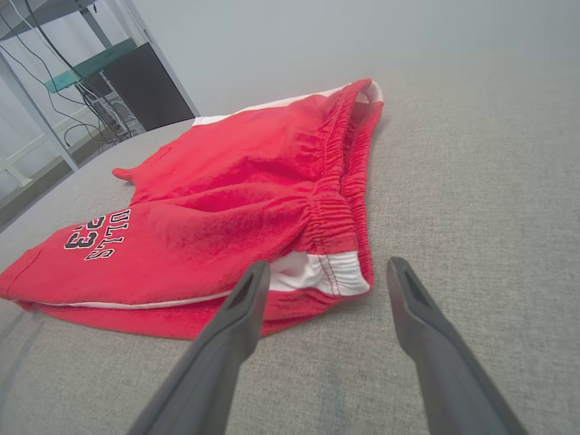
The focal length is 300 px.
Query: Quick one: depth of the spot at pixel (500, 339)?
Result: Approximately 0.105 meters
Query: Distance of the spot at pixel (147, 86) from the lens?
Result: Approximately 1.600 meters
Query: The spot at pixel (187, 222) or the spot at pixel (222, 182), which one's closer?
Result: The spot at pixel (187, 222)
